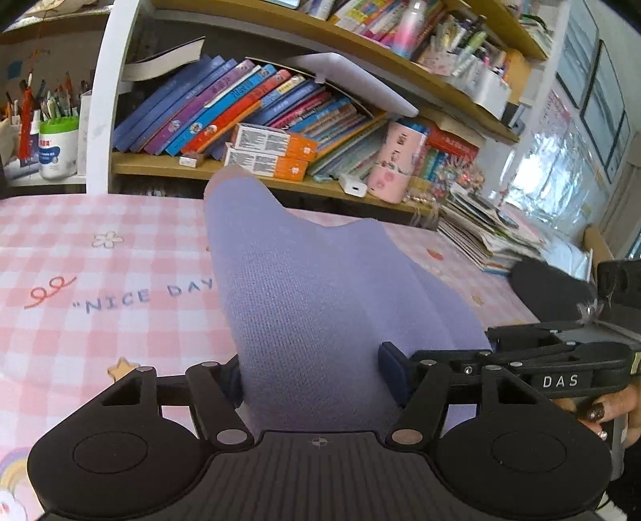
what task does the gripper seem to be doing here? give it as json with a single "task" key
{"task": "handling a piece of purple fabric on a table"}
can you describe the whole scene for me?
a black gripper is at a piece of light purple fabric over a table with a pink and white checked cloth. behind it are shelves packed with colourful books, two orange and white boxes, a pink cup and containers of pens. part of a person's hand shows at the right edge.
Hey, which is nearer the camera, the pink checked cartoon-print tablecloth @ column 100, row 280 or the spot at column 347, row 65?
the pink checked cartoon-print tablecloth @ column 100, row 280
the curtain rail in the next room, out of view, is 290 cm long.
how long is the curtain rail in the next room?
the curtain rail in the next room is 290 cm long.
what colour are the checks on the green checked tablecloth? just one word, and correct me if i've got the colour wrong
pink
is the camera less than 0.07 metres away from the spot at column 381, row 471
yes
